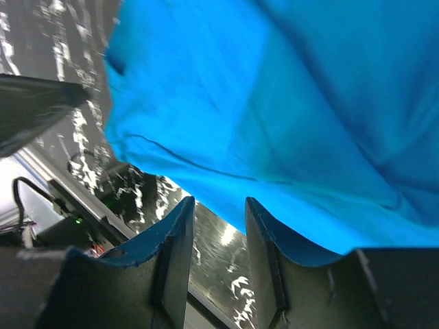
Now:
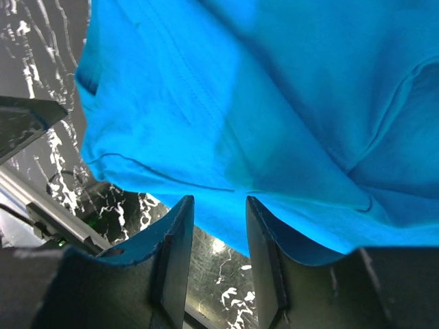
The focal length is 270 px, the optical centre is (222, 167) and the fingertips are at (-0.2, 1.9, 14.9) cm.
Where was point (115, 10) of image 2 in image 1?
out of view
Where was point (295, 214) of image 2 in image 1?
[317, 207]
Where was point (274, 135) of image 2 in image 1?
[302, 124]
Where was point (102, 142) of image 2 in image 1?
[126, 123]
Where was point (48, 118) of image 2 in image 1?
[72, 100]
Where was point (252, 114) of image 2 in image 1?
[281, 101]
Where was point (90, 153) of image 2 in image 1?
[113, 132]
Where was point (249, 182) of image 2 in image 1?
[273, 172]
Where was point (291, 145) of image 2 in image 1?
[319, 136]
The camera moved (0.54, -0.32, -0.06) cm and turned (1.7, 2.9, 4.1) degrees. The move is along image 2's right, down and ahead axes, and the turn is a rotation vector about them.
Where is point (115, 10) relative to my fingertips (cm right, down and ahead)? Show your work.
In image 1: out of view, so can't triangulate
Estimated depth ≈ 15.0 cm
Right of the camera ≈ -6.0 cm
Down from the camera ≈ -8.9 cm
From the fingertips = (right, down, depth) - fingertips = (-6.0, -8.9, 15.0) - (-0.2, 1.9, 14.9) = (-5.8, -10.8, 0.1) cm
Is that point where the fingertips would close? no
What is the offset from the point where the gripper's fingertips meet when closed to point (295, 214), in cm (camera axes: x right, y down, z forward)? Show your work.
In image 1: (317, 207)
Lens distortion: small
With the camera's turn undone = (317, 207) rotated by (-1.7, -2.9, -4.1) degrees = (305, 208)
Parallax in x = 305 - 295 = 10 px
Pixels from centre = 305 - 222 = 83 px
Depth = (focal length · move right - pixels from centre · move ahead) / parallax = (270 · 0.54 - 83 · (-0.06)) / 10 = (145.8 - (-4.98)) / 10 = 150.78 / 10 = 15.1 cm
Right of the camera = (x - centre x) · depth / focal length = (295 - 222) · 15.1 / 270 = 4.1 cm
Down from the camera = (y - centre y) · depth / focal length = (214 - 167) · 15.1 / 270 = 2.6 cm
From the fingertips = (right, down, depth) - fingertips = (4.1, 2.6, 15.1) - (-0.2, 1.9, 14.9) = (4.3, 0.7, 0.2) cm
Is that point where the fingertips would close? maybe
